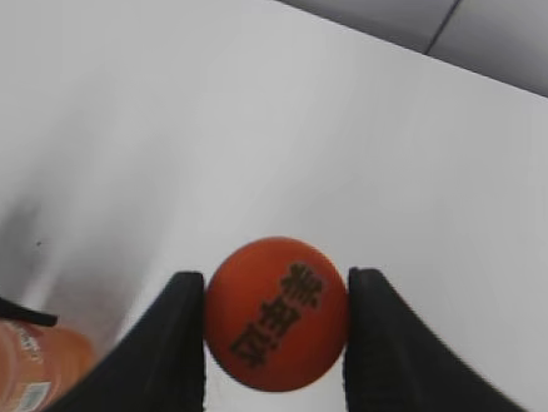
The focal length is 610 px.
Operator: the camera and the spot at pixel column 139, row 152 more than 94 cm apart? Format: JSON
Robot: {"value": false}
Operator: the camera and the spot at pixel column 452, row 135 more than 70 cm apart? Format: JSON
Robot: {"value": false}
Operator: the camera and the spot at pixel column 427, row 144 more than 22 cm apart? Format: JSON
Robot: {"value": true}
